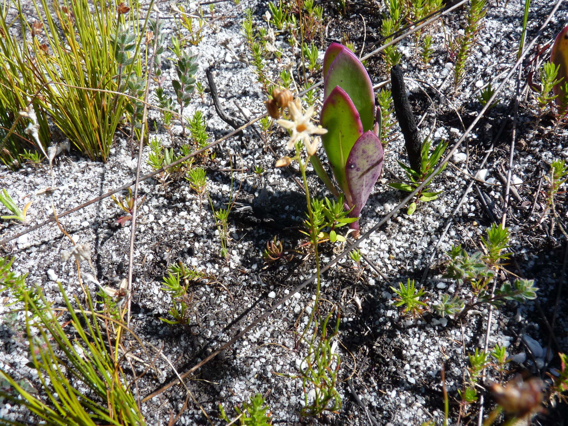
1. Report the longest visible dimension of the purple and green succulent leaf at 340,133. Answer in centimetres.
7.5 cm
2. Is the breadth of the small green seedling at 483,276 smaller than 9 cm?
yes
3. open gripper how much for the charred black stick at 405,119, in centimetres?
1.2 cm
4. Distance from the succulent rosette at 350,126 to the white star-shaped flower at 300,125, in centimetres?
9.6 cm
